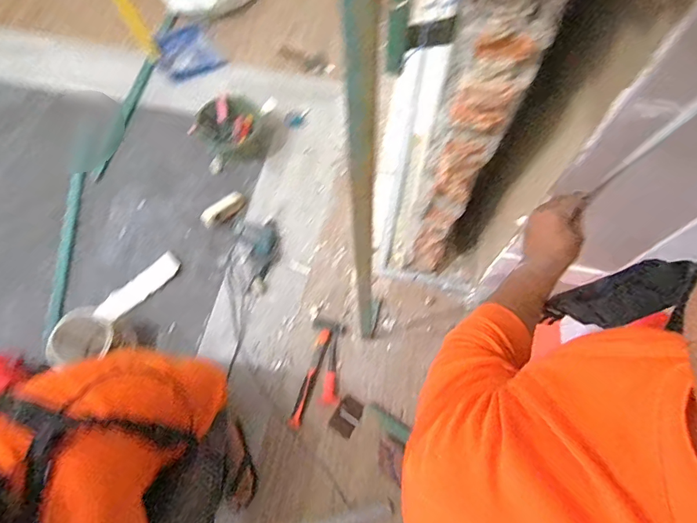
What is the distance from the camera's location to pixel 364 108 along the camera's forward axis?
1.533 feet

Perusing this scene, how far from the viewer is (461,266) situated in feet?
5.11

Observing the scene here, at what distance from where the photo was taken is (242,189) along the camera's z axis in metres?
1.72

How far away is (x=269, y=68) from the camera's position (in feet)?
6.59

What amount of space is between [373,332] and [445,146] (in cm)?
72.1

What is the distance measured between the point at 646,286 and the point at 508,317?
15.1 cm

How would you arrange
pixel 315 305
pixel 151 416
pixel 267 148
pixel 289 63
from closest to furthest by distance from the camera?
pixel 151 416 → pixel 315 305 → pixel 267 148 → pixel 289 63

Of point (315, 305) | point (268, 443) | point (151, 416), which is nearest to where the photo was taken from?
point (151, 416)

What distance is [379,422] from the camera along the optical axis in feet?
4.51

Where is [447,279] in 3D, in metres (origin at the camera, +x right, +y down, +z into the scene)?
(0.351, 0.065, 1.503)

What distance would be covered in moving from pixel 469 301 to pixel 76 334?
1.25 metres

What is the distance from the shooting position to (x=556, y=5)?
62.8cm

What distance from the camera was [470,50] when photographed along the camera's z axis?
0.72 meters

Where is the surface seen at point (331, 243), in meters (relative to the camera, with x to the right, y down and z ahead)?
(-0.065, -0.068, 1.618)

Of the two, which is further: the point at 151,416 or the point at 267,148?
the point at 267,148

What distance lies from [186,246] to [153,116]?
634 mm

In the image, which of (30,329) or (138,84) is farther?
(138,84)

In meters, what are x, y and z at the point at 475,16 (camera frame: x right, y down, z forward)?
(0.202, -0.389, 0.672)

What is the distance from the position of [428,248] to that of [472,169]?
0.39 meters

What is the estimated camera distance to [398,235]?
161.6cm

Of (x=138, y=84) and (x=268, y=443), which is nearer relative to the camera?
(x=268, y=443)

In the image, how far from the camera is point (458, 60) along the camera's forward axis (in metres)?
0.74

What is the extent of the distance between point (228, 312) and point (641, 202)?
122.1 centimetres
